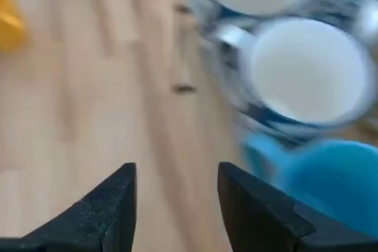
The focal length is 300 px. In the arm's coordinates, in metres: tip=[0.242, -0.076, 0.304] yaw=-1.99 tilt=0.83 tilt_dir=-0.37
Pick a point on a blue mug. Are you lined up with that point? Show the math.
Blue mug: at (361, 189)
Going straight down, the gripper lands at: (171, 245)
Error right in the image ≈ 0.131 m
Error up in the image ≈ 0.020 m
Image right, in the arm's axes = (cos(yaw), sin(yaw)) = (cos(-1.99), sin(-1.99)) = (-0.407, -0.913)
Image up, in the arm's axes = (-sin(yaw), cos(yaw)) = (0.913, -0.407)
Move = error right * image right + error up * image up = 0.131 * (-0.407, -0.913) + 0.020 * (0.913, -0.407) = (-0.035, -0.128) m
Target = tip + move = (0.242, -0.076) + (-0.035, -0.128) = (0.207, -0.204) m
Length of the move = sqrt((-0.035)^2 + (-0.128)^2) = 0.133 m
Lined up (within 0.02 m)? 0.133 >= 0.02, so no
